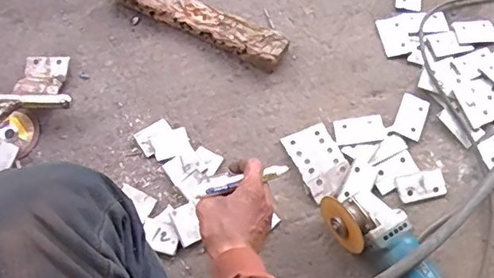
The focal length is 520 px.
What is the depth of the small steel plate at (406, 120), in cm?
77.6
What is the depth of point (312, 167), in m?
0.742
